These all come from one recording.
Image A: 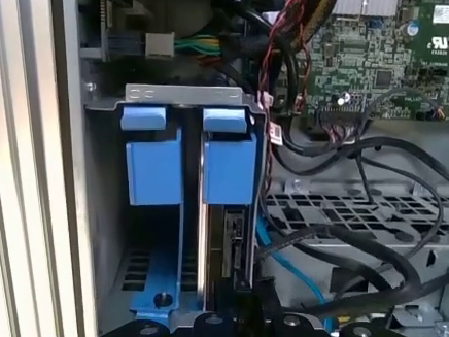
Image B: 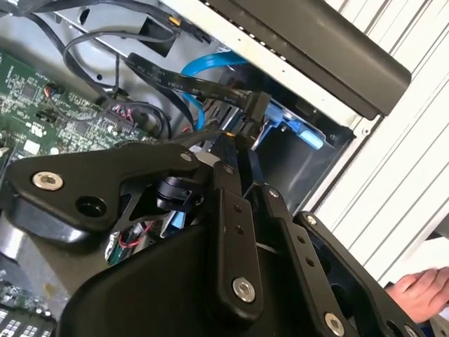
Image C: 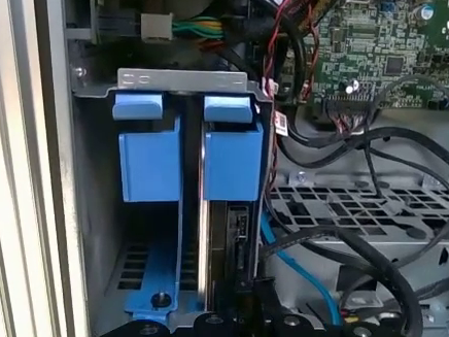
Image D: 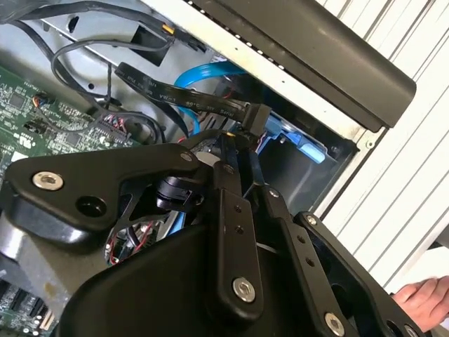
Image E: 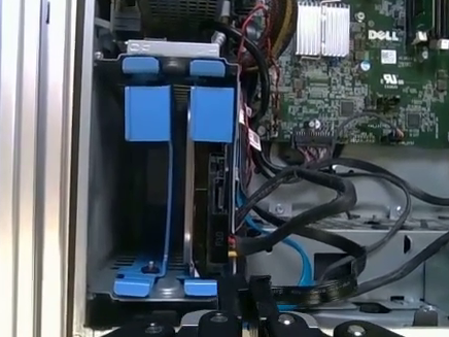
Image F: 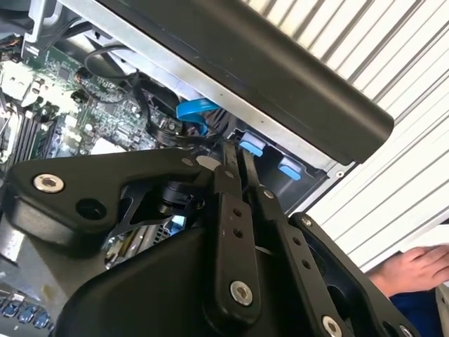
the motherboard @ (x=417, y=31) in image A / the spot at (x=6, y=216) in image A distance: 34.0 cm
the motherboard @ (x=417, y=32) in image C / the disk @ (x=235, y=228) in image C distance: 20.2 cm
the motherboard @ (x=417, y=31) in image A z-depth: 28.9 cm
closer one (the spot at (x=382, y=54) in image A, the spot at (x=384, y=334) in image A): the spot at (x=384, y=334) in image A
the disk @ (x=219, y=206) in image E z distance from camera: 19.8 cm
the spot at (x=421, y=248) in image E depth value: 26.2 cm
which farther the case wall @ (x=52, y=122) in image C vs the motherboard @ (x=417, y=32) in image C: the motherboard
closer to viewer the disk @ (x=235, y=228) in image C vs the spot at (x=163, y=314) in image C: the disk @ (x=235, y=228) in image C
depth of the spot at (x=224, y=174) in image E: 20.1 cm
